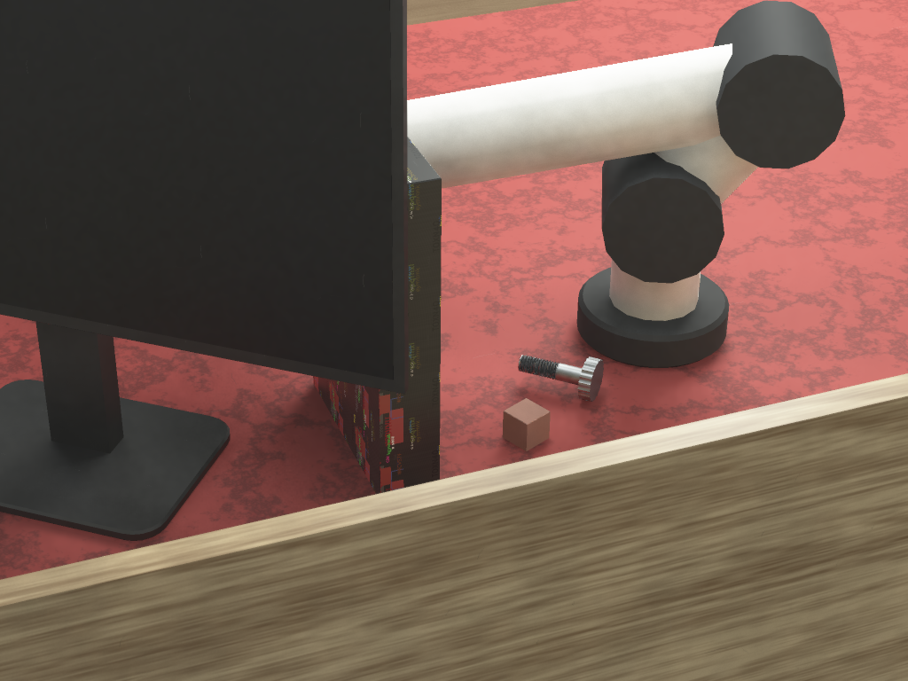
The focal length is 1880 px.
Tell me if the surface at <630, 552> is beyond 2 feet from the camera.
yep
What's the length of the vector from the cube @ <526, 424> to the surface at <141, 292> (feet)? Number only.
1.1
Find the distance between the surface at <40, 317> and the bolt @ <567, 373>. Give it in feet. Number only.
1.5
